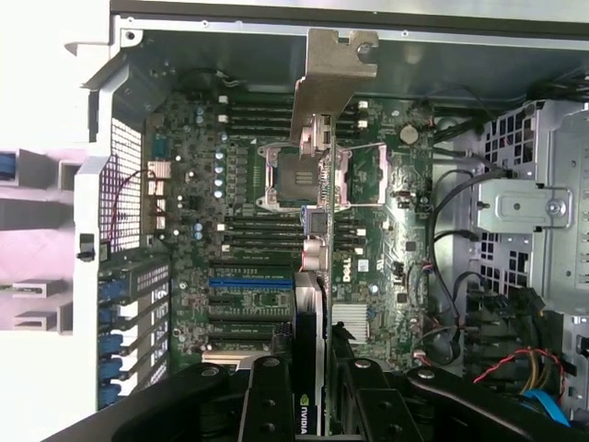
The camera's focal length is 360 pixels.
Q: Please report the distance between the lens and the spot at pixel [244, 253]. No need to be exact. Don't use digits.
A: three hundred ninety-six millimetres
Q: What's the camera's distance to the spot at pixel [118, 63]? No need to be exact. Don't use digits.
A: two hundred fifty-two millimetres
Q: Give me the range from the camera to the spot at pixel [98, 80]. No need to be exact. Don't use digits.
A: two hundred fifty-one millimetres
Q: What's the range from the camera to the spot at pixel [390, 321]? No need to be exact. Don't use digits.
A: four hundred four millimetres
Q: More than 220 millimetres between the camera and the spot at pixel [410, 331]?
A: yes
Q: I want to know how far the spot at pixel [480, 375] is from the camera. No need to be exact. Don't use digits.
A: three hundred twenty-nine millimetres
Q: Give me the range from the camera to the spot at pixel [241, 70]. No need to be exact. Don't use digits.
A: three hundred thirty-eight millimetres
